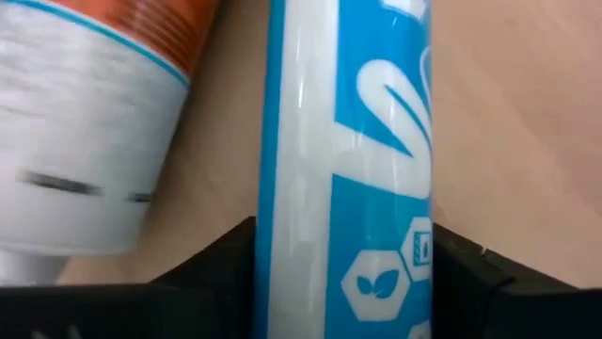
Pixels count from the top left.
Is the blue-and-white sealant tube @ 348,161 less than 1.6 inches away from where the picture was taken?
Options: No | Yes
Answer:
No
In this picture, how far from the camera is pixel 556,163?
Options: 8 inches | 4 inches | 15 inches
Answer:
4 inches
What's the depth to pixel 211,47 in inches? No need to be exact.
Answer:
4 inches
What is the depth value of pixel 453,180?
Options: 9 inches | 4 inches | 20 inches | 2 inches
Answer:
4 inches
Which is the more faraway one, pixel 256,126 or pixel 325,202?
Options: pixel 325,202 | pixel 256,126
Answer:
pixel 256,126
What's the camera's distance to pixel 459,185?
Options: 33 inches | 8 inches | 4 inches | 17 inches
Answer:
4 inches
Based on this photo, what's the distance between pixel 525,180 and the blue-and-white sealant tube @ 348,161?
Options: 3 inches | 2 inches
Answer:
3 inches
